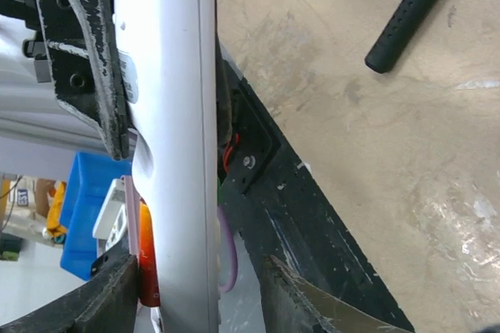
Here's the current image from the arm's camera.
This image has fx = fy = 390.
**Question:** Which way, and how far, should the hand shift sideways to be centered on the remote control located at x=171, y=109? I need it in centimetres. Answer in JSON. Use signs: + is right.
**Answer:** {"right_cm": -0.6}

**Question:** The orange-red battery located at x=148, y=258: left or right of the hand? Answer in JSON.
**Answer:** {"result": "left"}

